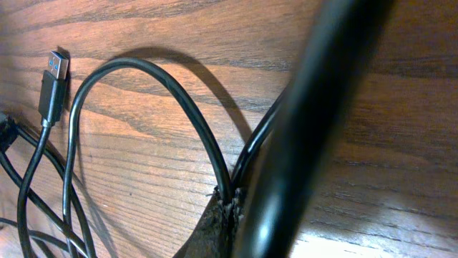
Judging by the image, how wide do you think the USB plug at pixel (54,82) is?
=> 0.6 in
